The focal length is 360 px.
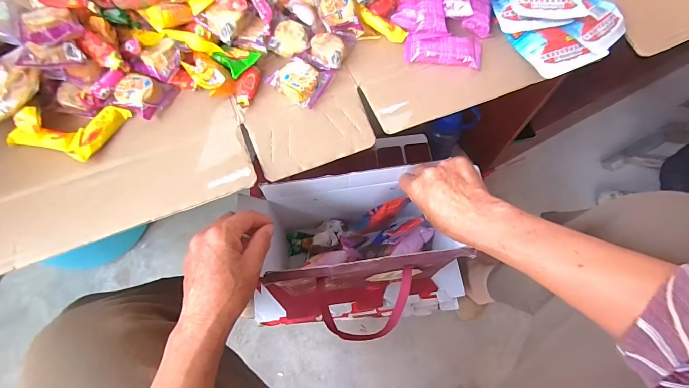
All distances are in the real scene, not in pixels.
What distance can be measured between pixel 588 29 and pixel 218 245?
51.1cm

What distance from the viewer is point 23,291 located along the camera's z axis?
0.758 m

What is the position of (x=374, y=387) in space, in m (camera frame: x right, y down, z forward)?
(0.060, 0.387, 0.713)

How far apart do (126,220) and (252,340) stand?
0.470m

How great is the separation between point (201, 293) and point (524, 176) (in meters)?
0.874

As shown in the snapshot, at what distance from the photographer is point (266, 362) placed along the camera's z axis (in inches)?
28.10

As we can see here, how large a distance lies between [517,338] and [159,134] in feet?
2.423

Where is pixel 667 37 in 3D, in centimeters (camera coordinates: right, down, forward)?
(44.5, -21.6, 49.2)

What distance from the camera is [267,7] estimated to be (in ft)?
1.309

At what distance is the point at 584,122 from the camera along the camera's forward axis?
100.6 cm

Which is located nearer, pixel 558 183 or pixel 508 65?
pixel 508 65

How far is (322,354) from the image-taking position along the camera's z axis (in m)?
0.735

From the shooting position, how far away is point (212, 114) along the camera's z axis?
15.78 inches

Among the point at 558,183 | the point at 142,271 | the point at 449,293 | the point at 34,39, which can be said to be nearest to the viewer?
the point at 34,39

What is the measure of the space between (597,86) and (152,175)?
0.952 meters

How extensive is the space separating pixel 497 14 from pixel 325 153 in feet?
0.923

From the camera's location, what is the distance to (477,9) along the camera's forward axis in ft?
1.465

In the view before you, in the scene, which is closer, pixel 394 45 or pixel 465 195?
pixel 465 195

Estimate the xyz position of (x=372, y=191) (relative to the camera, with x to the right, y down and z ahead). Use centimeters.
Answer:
(4.8, -0.5, 60.8)

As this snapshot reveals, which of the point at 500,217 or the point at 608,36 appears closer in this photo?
the point at 500,217

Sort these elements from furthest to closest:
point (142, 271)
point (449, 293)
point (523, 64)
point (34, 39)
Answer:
1. point (142, 271)
2. point (449, 293)
3. point (523, 64)
4. point (34, 39)

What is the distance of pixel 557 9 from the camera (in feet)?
1.460

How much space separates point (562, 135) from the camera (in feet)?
3.243
